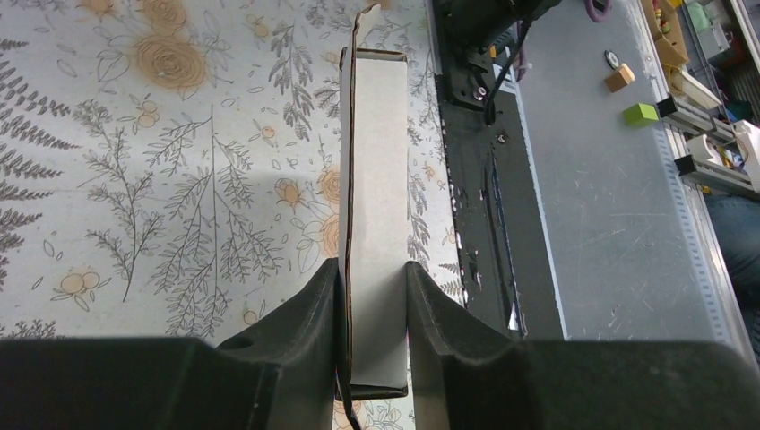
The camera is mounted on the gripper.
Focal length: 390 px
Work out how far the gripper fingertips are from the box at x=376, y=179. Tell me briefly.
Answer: The box at x=376, y=179 sits 0.034 m from the gripper's fingertips.
